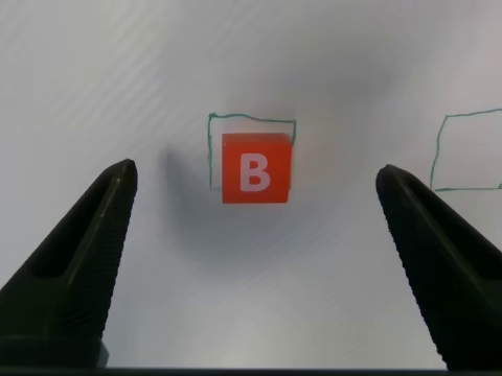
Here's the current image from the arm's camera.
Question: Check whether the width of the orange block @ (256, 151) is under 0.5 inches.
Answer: no

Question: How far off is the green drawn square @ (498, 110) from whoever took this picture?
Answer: 6.1 inches

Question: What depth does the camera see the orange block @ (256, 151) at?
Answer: 5.7 inches

